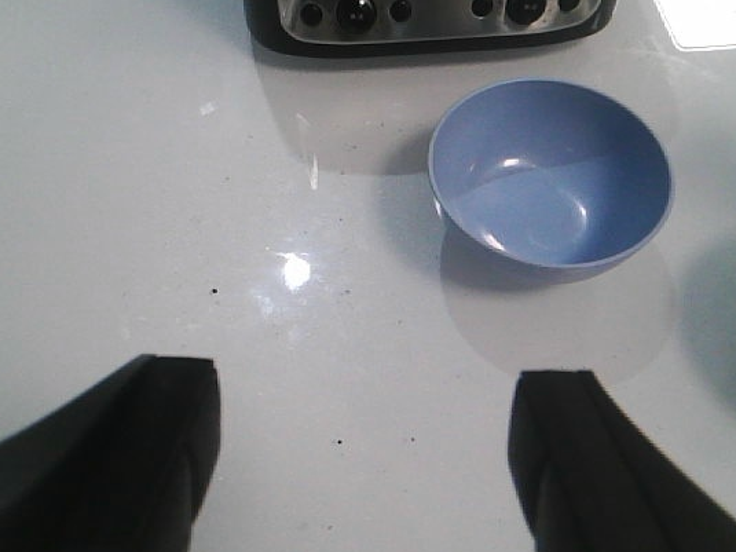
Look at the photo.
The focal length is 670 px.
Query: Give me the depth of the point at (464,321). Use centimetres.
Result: 38.5
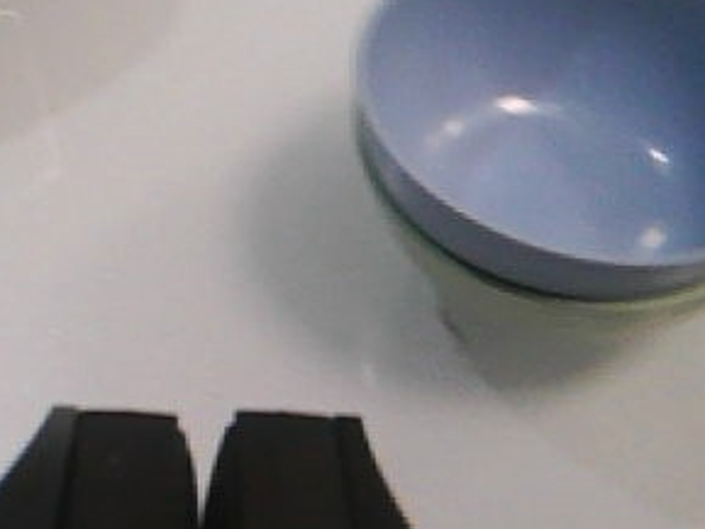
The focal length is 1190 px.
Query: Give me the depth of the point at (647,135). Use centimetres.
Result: 41.4
